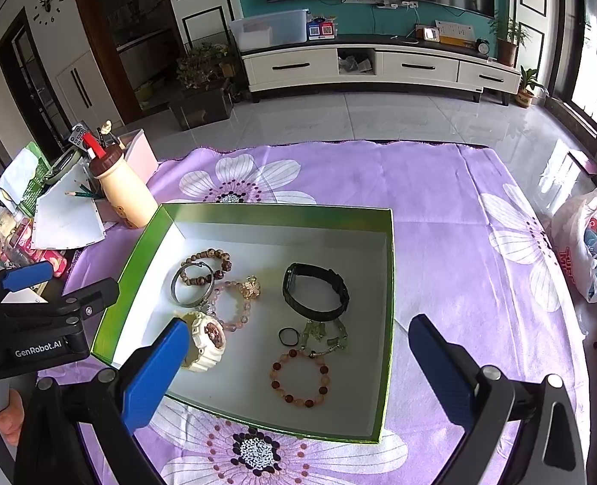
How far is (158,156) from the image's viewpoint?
146.9 centimetres

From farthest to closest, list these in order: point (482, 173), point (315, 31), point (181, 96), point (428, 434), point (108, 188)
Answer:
point (181, 96) > point (315, 31) > point (482, 173) > point (108, 188) > point (428, 434)

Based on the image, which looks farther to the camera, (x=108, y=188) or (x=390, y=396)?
(x=108, y=188)

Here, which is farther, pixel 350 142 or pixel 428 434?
pixel 350 142

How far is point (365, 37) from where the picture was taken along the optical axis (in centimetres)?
130.7

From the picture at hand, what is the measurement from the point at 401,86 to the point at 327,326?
181.2 centimetres

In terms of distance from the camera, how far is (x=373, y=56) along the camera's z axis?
1.330 meters

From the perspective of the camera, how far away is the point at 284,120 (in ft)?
4.746

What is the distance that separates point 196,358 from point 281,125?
143.1 cm

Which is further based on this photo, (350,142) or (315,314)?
(350,142)

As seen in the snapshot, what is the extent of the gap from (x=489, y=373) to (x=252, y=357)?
0.225 m

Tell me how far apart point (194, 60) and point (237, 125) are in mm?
650

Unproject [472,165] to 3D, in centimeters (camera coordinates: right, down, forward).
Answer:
(30.6, -13.6, 37.7)

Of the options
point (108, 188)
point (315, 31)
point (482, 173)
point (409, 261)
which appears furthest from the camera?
point (315, 31)

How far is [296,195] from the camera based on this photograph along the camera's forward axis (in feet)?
1.250

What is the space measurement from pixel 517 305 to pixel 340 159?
0.343 metres

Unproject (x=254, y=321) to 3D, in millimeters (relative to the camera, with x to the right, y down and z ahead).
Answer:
(-46, 83, 269)

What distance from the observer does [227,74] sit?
152.4 centimetres

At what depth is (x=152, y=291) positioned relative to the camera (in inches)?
11.51

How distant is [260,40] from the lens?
128.1 centimetres

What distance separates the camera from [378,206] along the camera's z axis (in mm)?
345

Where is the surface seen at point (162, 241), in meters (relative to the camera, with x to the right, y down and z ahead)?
(-0.175, -0.001, 0.310)

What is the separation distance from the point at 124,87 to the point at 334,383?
2877mm
